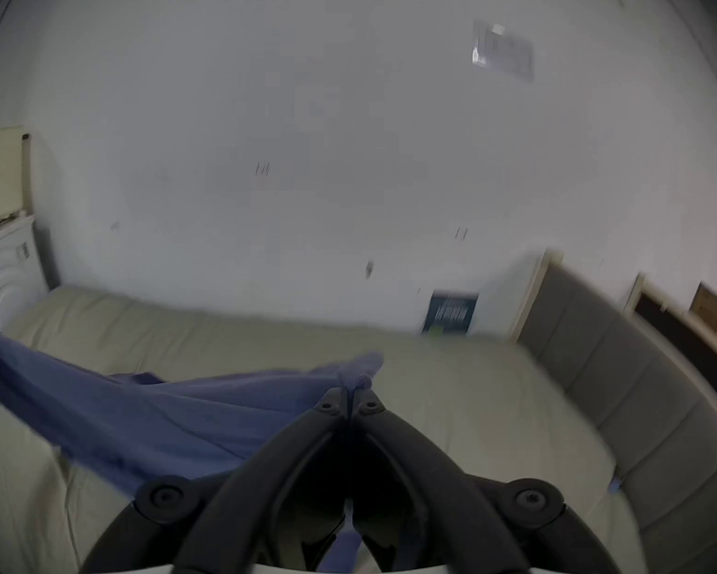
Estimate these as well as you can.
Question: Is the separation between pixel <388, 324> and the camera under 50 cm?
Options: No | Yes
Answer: No

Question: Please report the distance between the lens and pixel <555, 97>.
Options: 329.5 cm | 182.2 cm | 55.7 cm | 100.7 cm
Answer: 55.7 cm

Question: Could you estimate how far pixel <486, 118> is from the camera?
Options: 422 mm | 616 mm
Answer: 616 mm

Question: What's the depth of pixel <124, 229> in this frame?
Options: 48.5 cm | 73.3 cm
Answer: 73.3 cm

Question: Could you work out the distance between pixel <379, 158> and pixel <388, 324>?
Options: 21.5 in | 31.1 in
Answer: 21.5 in

